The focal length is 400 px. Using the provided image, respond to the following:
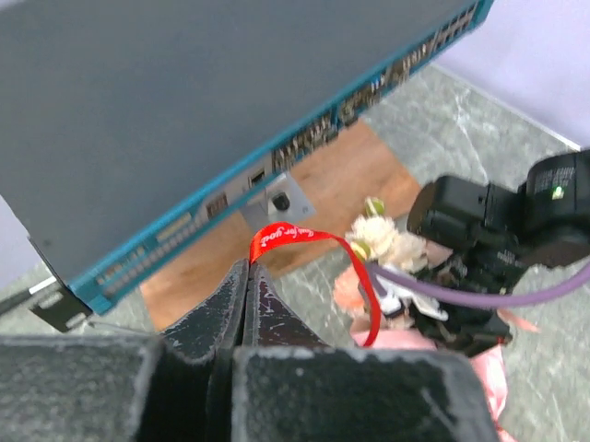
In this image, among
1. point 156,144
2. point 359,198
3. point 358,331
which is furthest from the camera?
point 359,198

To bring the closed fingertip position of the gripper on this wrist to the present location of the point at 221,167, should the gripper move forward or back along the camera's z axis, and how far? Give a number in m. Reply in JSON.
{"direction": "forward", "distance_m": 0.097}

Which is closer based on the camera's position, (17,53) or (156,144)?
(156,144)

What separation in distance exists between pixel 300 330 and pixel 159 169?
18.7 cm

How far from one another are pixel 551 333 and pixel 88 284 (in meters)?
0.56

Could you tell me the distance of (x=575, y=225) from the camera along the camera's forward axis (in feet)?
1.02

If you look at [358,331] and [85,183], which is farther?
[358,331]

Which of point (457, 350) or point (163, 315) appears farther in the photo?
point (163, 315)

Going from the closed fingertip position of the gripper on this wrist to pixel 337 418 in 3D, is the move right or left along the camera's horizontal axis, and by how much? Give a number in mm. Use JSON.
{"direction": "right", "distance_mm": 20}

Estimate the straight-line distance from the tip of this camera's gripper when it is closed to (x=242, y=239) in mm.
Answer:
422

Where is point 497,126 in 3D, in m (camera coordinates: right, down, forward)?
(0.356, -0.167, 0.724)

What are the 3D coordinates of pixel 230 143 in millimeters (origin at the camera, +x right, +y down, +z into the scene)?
(-42, -50, 255)

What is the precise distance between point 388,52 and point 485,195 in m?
0.15

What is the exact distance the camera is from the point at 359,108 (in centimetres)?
31.5

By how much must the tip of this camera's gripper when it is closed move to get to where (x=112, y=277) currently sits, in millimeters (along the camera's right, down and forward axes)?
(-87, 14, 68)

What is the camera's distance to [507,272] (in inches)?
14.64

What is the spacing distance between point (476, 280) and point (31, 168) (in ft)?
1.23

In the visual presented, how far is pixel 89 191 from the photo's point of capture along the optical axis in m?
0.23

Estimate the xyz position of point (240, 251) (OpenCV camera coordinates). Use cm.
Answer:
(-7.8, 4.3, 55.6)

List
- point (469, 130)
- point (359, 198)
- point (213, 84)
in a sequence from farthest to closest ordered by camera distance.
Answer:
1. point (469, 130)
2. point (359, 198)
3. point (213, 84)

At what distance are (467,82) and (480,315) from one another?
0.54 m

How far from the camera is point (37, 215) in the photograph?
22.0 centimetres

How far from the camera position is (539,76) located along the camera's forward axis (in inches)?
28.79

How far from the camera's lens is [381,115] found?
2.382 ft

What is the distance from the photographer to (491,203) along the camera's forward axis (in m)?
0.36

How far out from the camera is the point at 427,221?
373 millimetres

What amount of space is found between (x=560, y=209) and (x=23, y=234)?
59.2 cm
